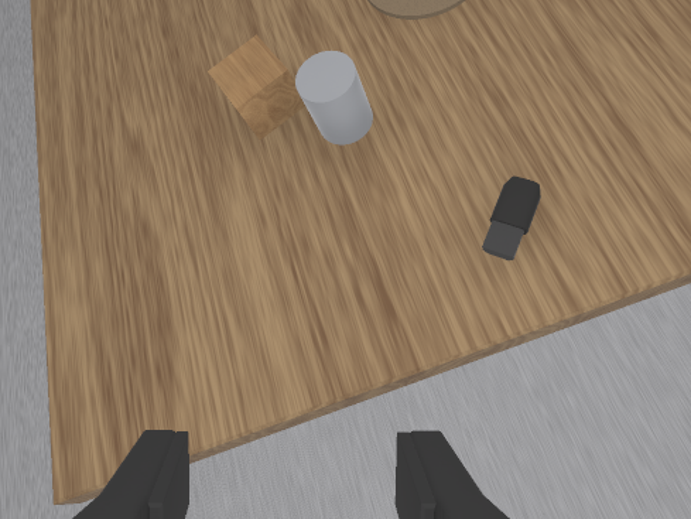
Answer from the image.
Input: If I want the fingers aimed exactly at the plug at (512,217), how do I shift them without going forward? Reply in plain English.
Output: Move 119 mm right and 19 mm up to align with the plug at (512,217).
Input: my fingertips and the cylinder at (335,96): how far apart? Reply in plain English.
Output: It measures 251 mm.
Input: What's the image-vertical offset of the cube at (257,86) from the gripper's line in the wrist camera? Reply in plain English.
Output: The cube at (257,86) is 95 mm up.
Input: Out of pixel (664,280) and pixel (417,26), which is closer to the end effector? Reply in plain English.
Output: My pick is pixel (664,280).
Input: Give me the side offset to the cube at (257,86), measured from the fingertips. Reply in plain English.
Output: That's 24 mm left.
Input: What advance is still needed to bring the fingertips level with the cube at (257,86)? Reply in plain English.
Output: About 270 mm.
